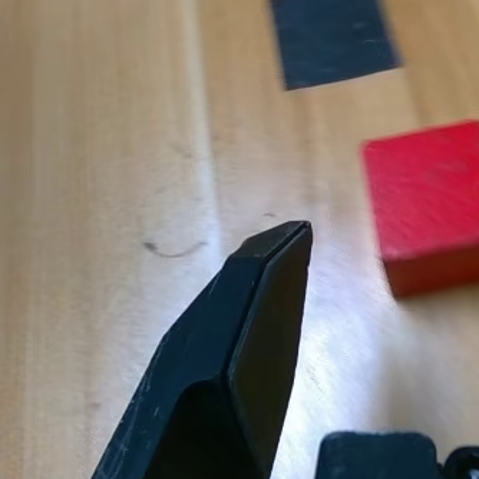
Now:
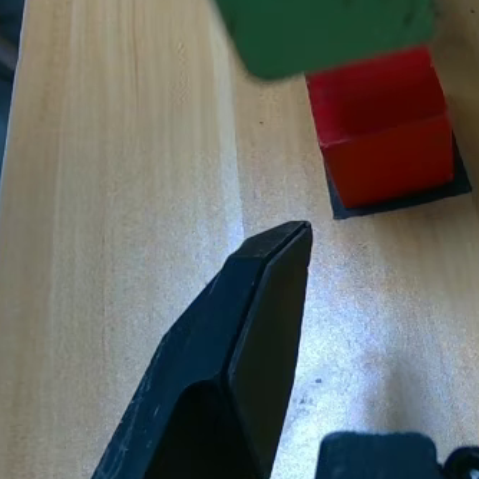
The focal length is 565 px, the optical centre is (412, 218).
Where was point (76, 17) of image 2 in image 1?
out of view
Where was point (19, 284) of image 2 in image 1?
[10, 141]
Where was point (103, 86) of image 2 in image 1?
out of view
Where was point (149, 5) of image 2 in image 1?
out of view
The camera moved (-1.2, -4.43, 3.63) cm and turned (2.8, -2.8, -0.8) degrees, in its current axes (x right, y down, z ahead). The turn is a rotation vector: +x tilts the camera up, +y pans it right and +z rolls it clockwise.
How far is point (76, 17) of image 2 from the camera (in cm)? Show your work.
Same point in image 1: out of view, so can't triangulate
Estimated depth ≈ 25.0 cm
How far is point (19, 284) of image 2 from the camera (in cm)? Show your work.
Same point in image 1: (10, 141)
Lens distortion: too large to triangulate
Estimated depth ≈ 19.1 cm
